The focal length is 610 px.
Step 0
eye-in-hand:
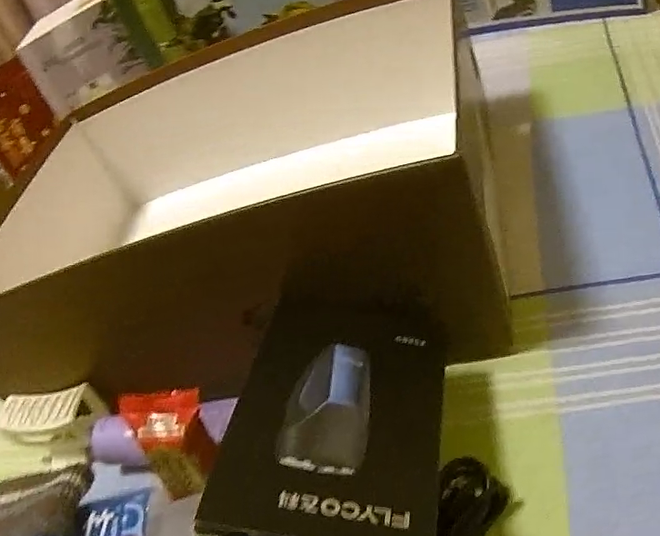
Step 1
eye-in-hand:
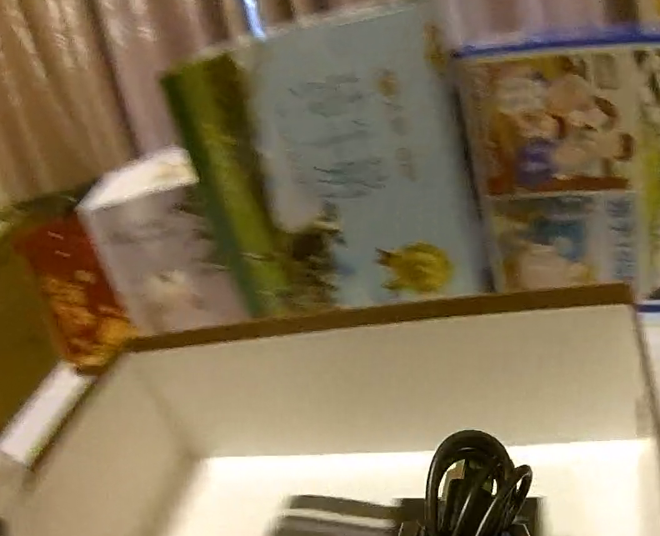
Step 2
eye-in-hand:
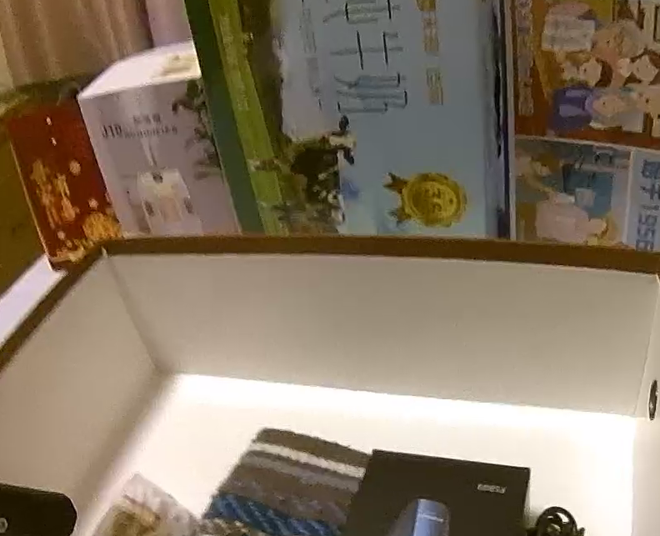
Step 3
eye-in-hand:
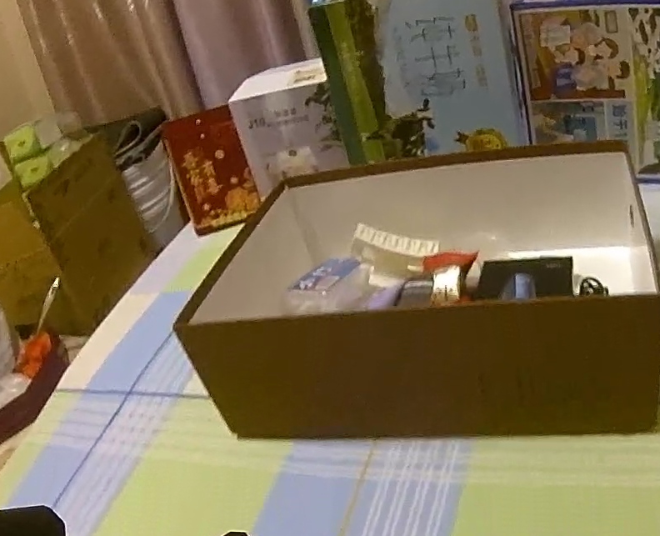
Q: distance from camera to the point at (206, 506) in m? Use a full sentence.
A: The distance from the camera to the point at (206, 506) is 0.45 m.
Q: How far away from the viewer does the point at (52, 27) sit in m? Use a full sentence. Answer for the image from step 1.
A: Seen from the camera, the point at (52, 27) lies at a depth of 1.51 m.
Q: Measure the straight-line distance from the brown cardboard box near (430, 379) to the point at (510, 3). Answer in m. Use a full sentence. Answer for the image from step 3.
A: Measured point to point, the brown cardboard box near (430, 379) and the point at (510, 3) are 0.45 m apart.
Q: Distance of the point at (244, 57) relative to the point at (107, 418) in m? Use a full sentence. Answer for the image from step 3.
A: The point at (244, 57) lies at a distance from the point at (107, 418) of about 1.38 m.
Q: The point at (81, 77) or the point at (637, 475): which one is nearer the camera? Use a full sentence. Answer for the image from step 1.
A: Depth-wise, of the point at (81, 77) and the point at (637, 475), the nearer is the point at (637, 475).
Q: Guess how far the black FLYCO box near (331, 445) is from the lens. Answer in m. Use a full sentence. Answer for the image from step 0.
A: The camera depth at the black FLYCO box near (331, 445) is 0.21 m.
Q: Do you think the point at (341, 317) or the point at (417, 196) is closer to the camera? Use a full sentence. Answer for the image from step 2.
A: Comparing the point at (341, 317) and the point at (417, 196), the smaller distance from the camera belongs to the point at (341, 317).
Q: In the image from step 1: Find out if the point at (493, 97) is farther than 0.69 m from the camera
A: nope
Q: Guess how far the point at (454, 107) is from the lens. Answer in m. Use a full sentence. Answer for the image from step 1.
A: The point at (454, 107) has a depth from the camera of 0.43 m.
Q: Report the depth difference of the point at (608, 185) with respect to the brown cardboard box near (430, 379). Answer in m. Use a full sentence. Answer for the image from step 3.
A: The depth gap between the brown cardboard box near (430, 379) and the farther point at (608, 185) is 0.13 m.
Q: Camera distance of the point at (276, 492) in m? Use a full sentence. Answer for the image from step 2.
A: From where the picture was taken, the point at (276, 492) is about 0.31 m away.
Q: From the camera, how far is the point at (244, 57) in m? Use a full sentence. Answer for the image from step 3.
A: The estimated depth of the point at (244, 57) from the camera is 1.74 m.
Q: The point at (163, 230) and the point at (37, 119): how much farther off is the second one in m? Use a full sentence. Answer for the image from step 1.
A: The front-to-back separation from the point at (163, 230) back to the point at (37, 119) is 1.21 m.
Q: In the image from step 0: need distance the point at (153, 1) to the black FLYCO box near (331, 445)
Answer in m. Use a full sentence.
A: A straight line from the point at (153, 1) to the black FLYCO box near (331, 445) would be 0.51 m long.
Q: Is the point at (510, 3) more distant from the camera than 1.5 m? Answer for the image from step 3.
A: nope
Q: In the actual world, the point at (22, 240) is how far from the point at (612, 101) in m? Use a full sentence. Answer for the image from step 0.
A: The 3D distance between the point at (22, 240) and the point at (612, 101) comes to 0.45 m.
